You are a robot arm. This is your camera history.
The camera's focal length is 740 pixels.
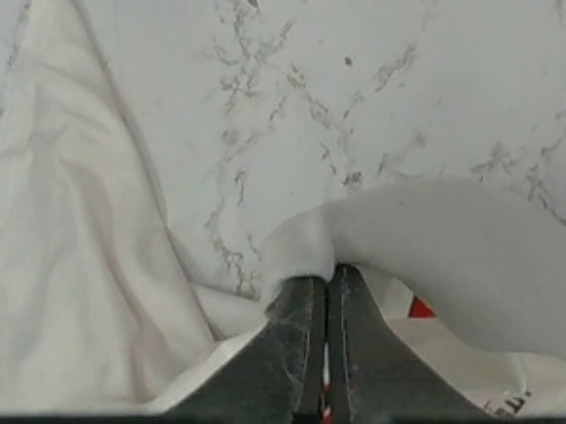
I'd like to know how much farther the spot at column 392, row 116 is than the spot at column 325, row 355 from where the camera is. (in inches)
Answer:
Looks like 14.7 in.
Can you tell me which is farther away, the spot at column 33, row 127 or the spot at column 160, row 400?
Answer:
My answer is the spot at column 33, row 127.
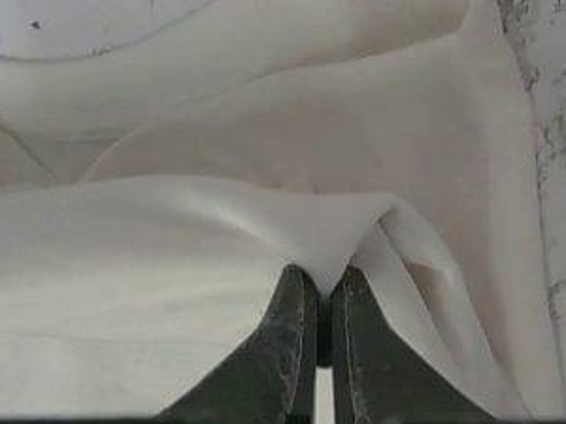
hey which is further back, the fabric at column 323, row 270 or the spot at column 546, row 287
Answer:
The spot at column 546, row 287, by depth.
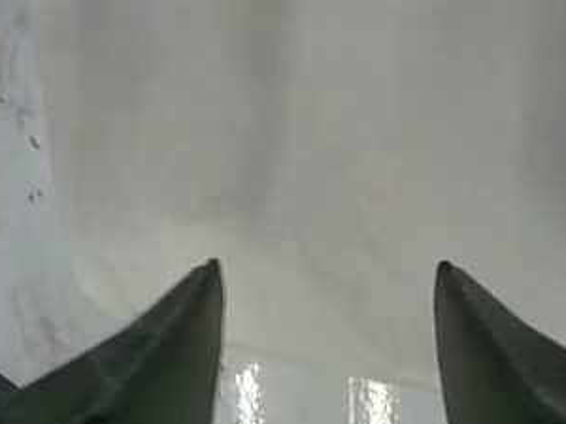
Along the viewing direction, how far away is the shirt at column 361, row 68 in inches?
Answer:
Roughly 8.6 in.
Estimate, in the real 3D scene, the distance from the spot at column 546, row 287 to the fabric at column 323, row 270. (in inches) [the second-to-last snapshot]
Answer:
approx 3.8 in
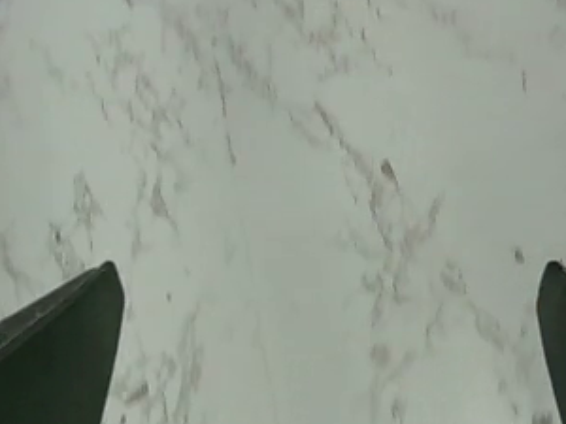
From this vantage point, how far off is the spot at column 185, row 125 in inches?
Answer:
Its depth is about 21.3 in.
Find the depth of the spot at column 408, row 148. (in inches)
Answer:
About 16.8 in.
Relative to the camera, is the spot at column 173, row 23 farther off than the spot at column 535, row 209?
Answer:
Yes
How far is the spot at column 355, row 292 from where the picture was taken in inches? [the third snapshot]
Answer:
Close to 9.5 in.
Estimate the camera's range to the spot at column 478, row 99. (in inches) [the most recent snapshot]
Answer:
Estimated at 16.0 in.
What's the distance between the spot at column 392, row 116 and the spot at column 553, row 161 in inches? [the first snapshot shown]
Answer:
It comes to 4.2 in.
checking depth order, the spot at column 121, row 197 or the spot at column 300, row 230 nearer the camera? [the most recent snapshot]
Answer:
Looks like the spot at column 300, row 230.
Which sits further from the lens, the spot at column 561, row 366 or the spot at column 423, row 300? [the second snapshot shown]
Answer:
The more distant is the spot at column 561, row 366.
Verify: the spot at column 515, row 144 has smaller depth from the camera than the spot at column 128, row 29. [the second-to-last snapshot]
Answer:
Yes
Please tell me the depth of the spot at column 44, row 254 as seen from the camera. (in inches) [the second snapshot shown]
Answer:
Somewhere near 8.4 in.
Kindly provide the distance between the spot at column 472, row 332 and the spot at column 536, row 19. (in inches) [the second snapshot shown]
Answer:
Approximately 3.3 in.
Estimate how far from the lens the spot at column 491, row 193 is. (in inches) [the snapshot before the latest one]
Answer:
The spot at column 491, row 193 sits about 7.7 in away.
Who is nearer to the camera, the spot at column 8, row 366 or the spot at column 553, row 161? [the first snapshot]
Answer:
The spot at column 553, row 161, I think.
